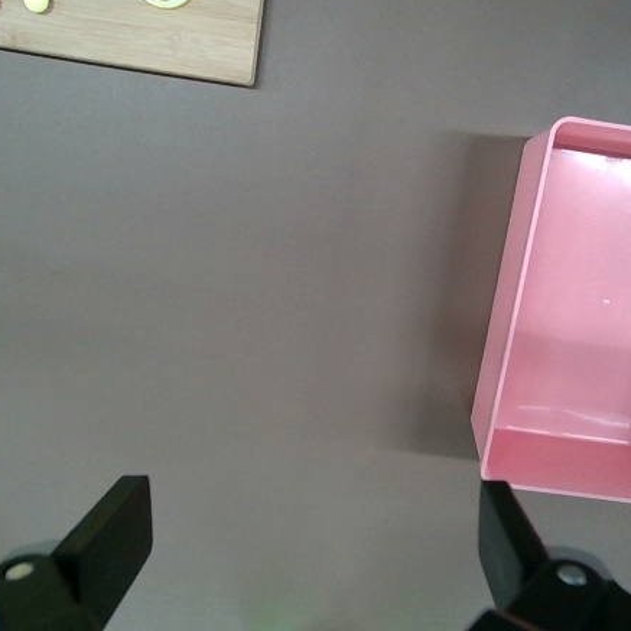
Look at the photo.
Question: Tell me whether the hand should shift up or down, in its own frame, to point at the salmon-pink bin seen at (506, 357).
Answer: It's down.

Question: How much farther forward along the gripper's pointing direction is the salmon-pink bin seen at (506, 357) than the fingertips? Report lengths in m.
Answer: 0.304 meters more.

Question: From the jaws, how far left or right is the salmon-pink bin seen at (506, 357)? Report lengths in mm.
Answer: 139 millimeters right, more or less.

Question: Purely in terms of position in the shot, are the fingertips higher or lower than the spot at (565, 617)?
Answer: The fingertips are higher in the shot.

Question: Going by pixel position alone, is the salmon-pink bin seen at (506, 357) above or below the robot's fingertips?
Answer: The salmon-pink bin seen at (506, 357) appears above the robot's fingertips in the frame.

